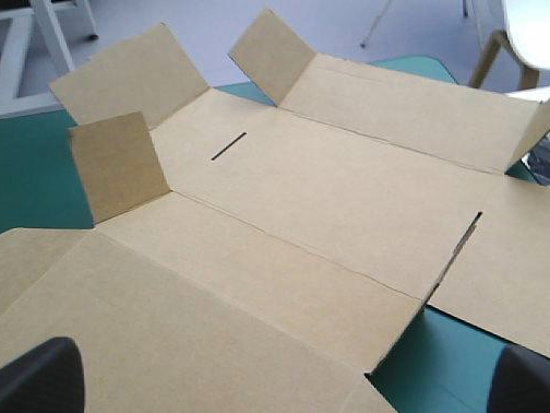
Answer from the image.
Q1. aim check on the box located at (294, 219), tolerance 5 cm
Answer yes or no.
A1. No

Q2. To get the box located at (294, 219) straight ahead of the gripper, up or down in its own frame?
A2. Down

